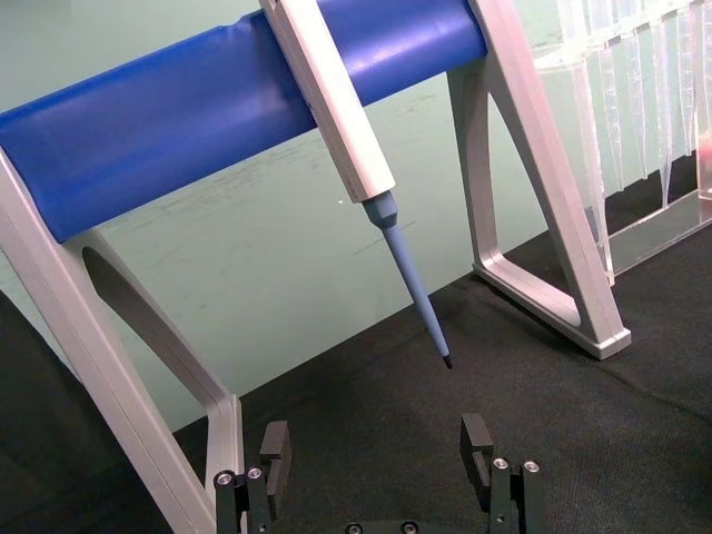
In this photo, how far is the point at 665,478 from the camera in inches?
8.64

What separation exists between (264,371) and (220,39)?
0.606m

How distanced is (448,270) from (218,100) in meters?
0.634

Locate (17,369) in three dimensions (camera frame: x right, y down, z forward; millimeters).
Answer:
(-415, 133, 529)

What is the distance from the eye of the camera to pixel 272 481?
15.0 cm

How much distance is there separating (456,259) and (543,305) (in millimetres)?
468

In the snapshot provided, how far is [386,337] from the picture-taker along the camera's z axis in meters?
0.406

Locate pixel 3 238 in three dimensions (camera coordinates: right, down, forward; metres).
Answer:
(-0.177, -0.011, 0.217)

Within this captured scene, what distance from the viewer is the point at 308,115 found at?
0.237 metres

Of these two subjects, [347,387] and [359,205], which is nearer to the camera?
[347,387]

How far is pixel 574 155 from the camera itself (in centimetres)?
82.5

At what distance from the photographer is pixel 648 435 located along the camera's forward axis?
0.791ft

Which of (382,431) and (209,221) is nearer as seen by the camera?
(382,431)

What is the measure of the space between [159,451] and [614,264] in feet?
1.187

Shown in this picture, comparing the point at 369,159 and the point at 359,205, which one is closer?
the point at 369,159

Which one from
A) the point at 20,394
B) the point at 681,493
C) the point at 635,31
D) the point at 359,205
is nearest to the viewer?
the point at 681,493

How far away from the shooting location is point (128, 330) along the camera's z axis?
648 millimetres

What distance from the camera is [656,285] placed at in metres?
0.332

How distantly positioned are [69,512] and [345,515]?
0.260m

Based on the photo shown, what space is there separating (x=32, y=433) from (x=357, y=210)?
20.59 inches

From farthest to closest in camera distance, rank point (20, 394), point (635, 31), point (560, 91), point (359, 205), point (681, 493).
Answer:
point (560, 91), point (359, 205), point (20, 394), point (635, 31), point (681, 493)

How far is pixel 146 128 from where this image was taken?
0.227 m

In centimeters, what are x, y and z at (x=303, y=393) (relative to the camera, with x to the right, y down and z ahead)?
(-4.8, 11.5, 38.1)
